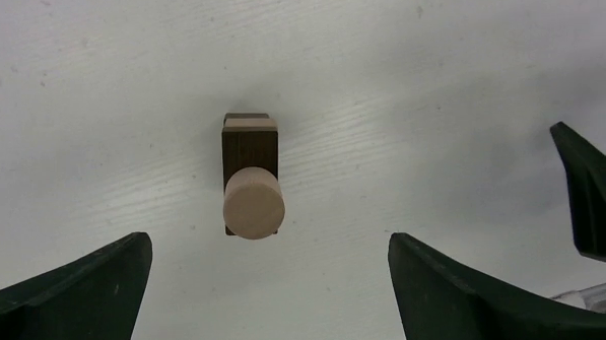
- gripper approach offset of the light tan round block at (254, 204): 37 millimetres.
